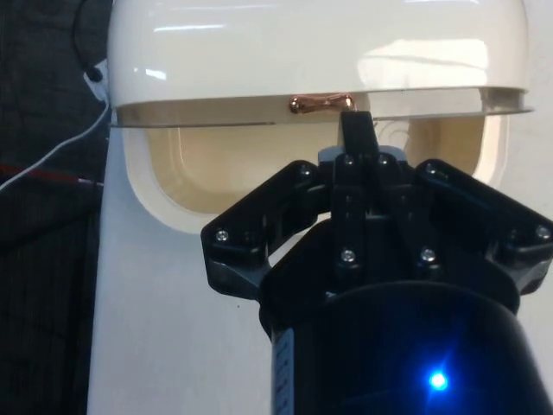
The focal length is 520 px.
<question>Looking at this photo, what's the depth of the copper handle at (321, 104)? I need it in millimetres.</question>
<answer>352</answer>
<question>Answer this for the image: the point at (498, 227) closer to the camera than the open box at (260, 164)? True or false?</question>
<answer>True.</answer>
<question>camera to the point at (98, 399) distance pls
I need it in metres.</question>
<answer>0.691</answer>
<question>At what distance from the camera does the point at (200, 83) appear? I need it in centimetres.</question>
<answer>35.1</answer>
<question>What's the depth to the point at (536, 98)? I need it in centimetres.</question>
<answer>60.2</answer>
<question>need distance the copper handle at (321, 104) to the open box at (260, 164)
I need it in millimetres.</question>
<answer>282</answer>
